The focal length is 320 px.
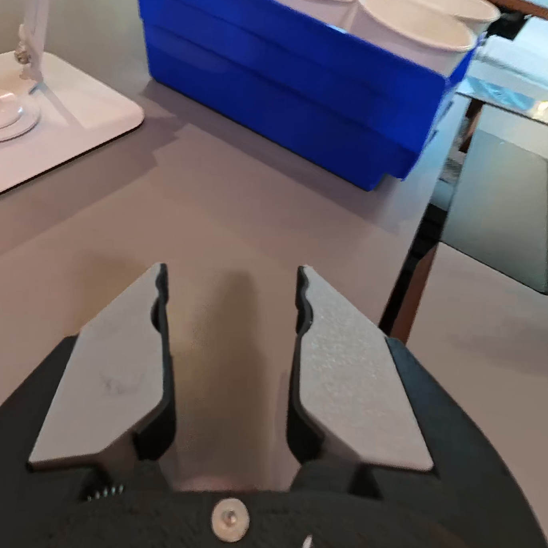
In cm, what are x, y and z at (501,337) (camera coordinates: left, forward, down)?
(-15.9, 25.1, 4.7)

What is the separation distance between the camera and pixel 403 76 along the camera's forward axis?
0.795 feet

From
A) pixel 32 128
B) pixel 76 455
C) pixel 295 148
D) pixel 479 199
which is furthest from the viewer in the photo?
pixel 479 199

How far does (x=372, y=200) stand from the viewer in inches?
12.34

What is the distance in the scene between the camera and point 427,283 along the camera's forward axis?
26.5 cm

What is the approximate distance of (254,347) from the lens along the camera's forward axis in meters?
0.192

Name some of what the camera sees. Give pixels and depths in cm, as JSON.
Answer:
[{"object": "dark inset panel", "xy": [501, 219], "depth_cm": 34.7}, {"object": "blue bin", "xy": [285, 78], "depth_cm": 28.1}]

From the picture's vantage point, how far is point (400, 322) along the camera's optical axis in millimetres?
246

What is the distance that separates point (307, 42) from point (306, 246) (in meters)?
0.151

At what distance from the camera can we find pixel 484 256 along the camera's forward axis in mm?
304

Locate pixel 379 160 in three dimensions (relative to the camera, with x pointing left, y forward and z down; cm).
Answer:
(-8.5, 29.1, -9.4)

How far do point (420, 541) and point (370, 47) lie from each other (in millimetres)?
274

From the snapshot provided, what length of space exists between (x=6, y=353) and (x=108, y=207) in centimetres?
12.1

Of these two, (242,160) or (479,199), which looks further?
(479,199)

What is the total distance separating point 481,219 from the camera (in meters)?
0.339

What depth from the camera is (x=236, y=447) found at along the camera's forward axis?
0.512 feet

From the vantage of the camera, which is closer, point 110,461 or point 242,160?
point 110,461

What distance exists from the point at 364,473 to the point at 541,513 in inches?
7.49
